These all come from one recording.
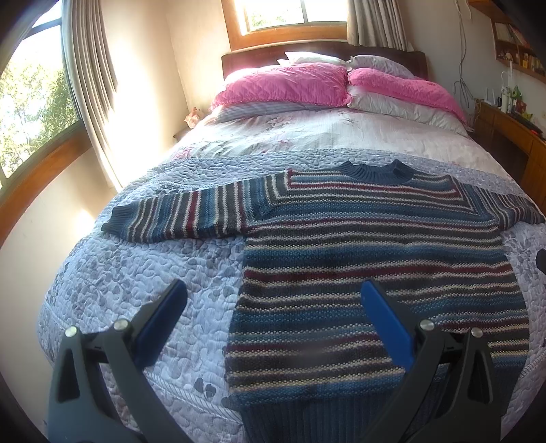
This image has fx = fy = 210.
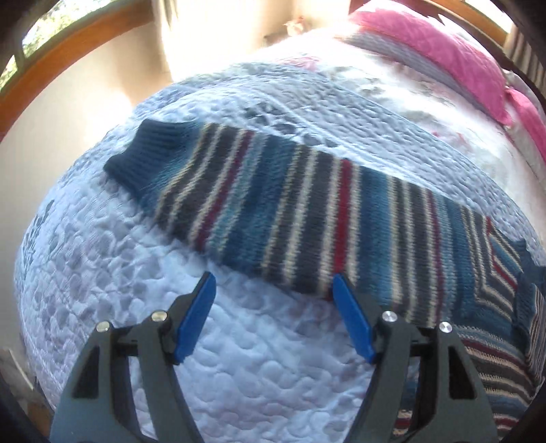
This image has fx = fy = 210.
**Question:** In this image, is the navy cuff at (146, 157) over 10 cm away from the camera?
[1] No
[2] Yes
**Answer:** 2

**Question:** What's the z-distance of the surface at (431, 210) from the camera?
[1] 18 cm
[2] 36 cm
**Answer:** 1

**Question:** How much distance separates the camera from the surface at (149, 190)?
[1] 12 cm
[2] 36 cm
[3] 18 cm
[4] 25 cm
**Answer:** 3

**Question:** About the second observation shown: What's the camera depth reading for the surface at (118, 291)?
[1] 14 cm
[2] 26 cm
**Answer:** 1

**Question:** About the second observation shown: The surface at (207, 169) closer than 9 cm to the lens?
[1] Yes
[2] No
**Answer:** 2

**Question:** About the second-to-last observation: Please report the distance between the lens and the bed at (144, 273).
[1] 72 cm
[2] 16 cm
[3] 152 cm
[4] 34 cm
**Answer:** 4

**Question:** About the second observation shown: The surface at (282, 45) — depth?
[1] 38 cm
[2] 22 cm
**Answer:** 1

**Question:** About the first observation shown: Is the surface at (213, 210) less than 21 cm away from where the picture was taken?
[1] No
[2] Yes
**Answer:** 1

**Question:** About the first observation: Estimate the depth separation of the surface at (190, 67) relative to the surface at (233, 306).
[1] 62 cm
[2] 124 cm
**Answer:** 2

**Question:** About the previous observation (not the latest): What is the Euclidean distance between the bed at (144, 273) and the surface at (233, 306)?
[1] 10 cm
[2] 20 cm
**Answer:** 2

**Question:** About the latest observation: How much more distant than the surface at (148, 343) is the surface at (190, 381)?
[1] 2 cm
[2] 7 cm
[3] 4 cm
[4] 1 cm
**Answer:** 2

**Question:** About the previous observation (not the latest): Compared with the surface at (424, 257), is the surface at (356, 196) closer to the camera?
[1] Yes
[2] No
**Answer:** 2

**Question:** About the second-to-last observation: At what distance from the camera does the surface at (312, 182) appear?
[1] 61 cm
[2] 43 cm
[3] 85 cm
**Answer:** 2

